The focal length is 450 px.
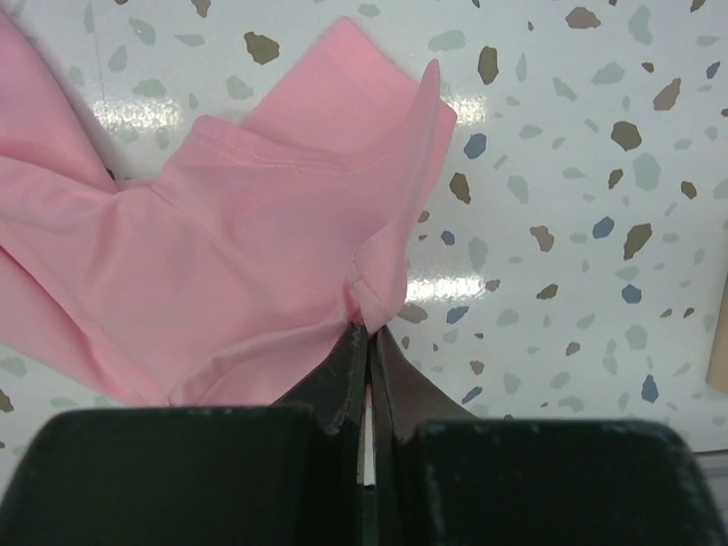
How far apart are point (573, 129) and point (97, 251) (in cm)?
28.3

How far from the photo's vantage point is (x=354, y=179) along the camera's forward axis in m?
0.251

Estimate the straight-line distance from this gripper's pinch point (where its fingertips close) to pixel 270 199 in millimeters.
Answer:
125

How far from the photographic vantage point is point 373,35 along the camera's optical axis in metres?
0.248

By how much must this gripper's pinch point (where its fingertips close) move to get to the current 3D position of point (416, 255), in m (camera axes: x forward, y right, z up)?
(0.126, 0.028, 0.033)

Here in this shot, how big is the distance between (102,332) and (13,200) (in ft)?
0.266

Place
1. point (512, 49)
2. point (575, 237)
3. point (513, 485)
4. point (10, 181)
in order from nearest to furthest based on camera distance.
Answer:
point (513, 485) < point (10, 181) < point (512, 49) < point (575, 237)

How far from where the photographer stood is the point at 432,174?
26.1cm

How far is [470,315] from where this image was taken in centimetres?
28.8

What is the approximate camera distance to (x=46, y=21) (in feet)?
0.753

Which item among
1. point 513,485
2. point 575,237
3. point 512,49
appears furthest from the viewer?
point 575,237

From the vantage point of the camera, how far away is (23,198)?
0.752ft

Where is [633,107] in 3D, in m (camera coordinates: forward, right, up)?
(0.271, 0.159, 0.106)

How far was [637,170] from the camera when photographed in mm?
280

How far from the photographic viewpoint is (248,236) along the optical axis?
0.791 feet

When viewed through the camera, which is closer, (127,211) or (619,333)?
(127,211)

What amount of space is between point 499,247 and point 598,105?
10.4 centimetres

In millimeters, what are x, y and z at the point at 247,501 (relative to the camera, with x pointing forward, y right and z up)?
(30, -9, -15)

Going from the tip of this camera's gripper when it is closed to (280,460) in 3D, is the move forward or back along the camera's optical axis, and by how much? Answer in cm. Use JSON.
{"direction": "back", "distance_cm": 11.7}

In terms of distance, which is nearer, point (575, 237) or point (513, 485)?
point (513, 485)

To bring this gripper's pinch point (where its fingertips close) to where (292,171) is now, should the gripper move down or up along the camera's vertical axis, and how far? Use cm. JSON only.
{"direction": "up", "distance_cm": 7.8}

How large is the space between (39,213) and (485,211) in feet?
0.811

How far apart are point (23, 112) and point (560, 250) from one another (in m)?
0.314

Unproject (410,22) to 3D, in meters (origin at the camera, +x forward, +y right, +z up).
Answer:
(0.248, 0.021, 0.144)

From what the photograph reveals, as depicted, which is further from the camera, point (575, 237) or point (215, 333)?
point (575, 237)

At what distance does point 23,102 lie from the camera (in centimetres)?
22.9

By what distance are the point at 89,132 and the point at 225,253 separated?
3.98 inches
